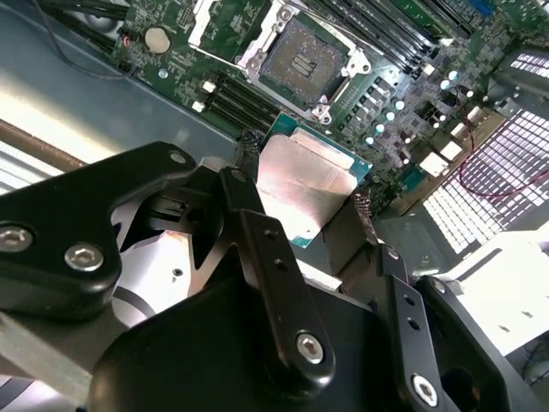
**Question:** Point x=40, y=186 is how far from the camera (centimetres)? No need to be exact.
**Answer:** 7 cm

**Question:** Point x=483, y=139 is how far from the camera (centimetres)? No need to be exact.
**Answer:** 29 cm

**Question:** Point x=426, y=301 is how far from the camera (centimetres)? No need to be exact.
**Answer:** 11 cm

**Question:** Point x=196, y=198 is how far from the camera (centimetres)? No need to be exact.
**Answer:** 10 cm

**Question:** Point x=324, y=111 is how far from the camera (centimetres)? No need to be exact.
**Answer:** 31 cm

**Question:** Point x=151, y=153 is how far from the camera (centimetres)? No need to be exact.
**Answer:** 10 cm

